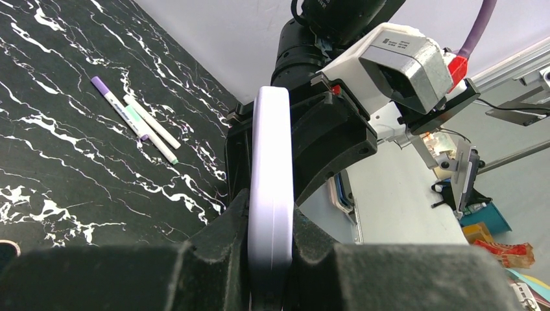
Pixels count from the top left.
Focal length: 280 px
**Question:** Is pixel (208,148) nearer the camera than pixel (220,217) is?
**Answer:** No.

**Question:** Is pixel (412,17) nearer the camera than pixel (263,115) is?
**Answer:** No.

**Question:** Is pixel (429,205) nearer the camera than pixel (270,19) is?
**Answer:** No.

**Question:** please estimate depth for pixel (137,69)
(in centimetres)
**Answer:** 52.9

